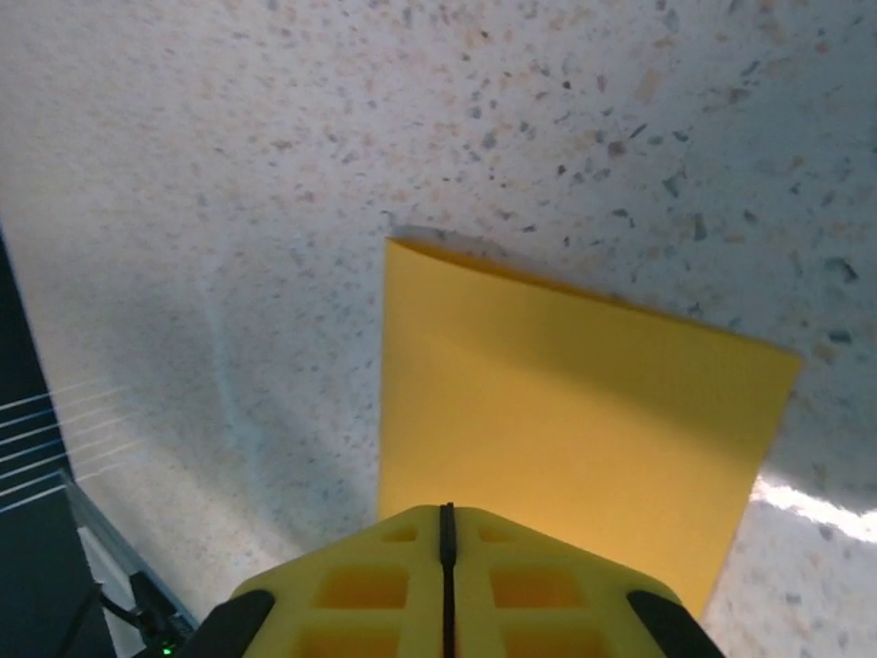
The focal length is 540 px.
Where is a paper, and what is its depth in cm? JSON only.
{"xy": [610, 425], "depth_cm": 11.5}
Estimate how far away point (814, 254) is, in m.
0.083
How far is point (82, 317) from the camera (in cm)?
37.2
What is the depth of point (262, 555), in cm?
26.7
